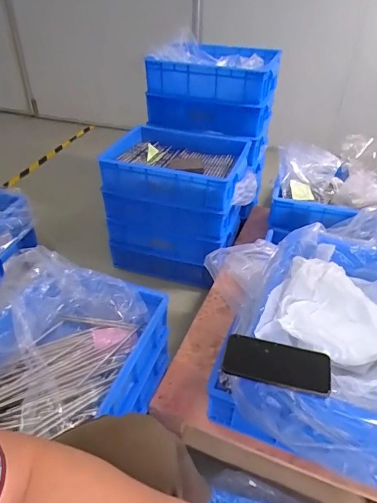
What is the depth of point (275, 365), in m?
0.584
